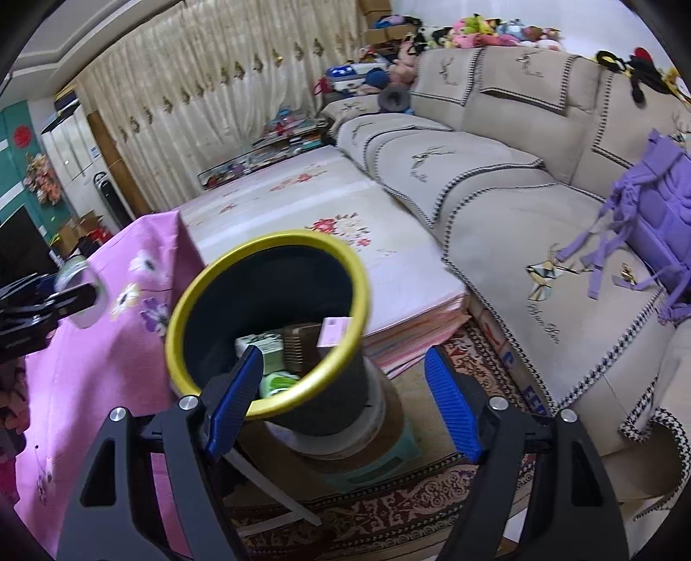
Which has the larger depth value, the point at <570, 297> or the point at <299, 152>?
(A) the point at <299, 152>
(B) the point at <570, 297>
A

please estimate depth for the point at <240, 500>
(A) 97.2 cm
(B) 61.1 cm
B

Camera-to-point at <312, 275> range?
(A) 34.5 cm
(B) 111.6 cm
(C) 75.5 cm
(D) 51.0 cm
A

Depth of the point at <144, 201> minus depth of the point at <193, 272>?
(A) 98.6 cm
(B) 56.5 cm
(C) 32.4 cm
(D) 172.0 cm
D

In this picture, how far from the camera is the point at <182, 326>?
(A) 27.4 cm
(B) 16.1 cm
A

